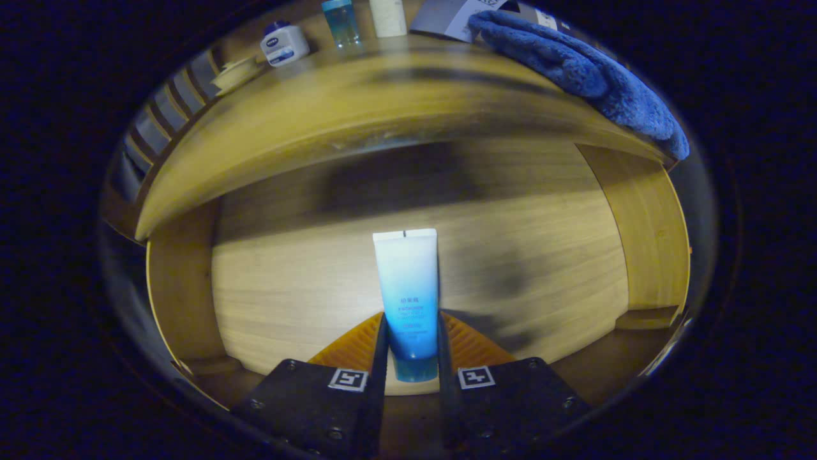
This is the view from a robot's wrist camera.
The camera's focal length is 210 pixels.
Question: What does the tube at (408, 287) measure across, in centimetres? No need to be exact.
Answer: 4 centimetres.

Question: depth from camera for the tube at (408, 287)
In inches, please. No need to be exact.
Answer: 5 inches.

